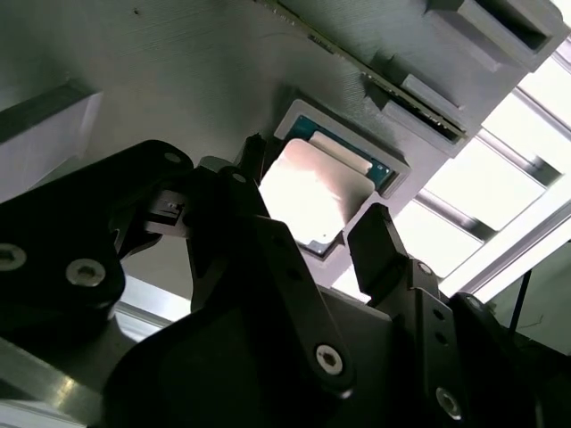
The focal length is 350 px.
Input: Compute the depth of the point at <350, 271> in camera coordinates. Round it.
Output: About 20 centimetres.
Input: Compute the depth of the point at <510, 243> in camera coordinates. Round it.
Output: About 19 centimetres.
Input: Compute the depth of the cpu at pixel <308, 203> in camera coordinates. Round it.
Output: About 16 centimetres.
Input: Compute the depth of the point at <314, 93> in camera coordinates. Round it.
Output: About 14 centimetres.
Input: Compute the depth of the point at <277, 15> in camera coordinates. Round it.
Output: About 13 centimetres.
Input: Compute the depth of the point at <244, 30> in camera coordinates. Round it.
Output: About 13 centimetres.
